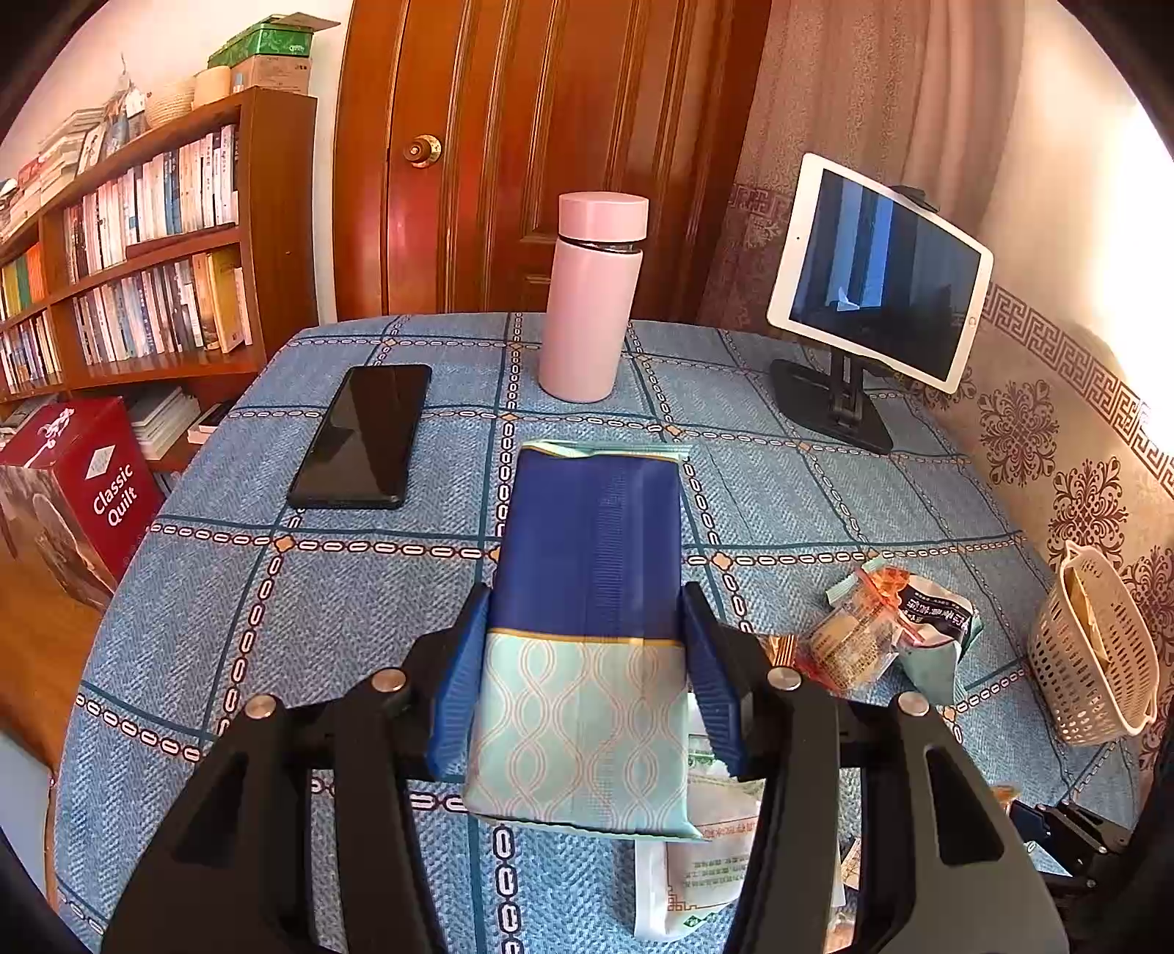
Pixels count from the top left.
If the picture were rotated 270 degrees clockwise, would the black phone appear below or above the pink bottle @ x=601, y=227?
Below
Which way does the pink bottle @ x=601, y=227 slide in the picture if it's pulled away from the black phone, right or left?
Right
